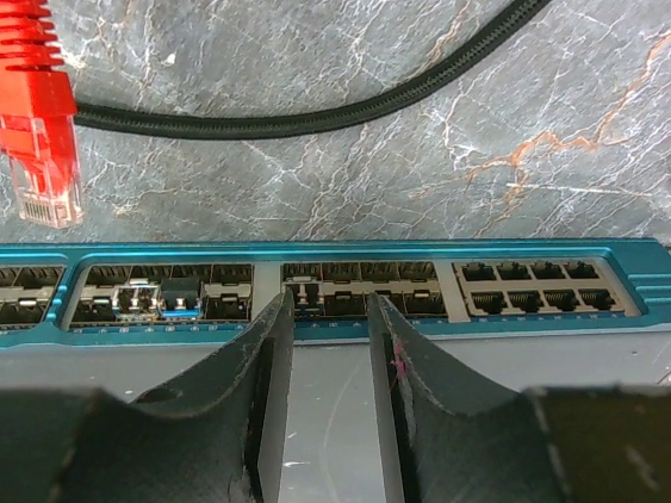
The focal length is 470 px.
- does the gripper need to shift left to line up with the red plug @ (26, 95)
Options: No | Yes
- Yes
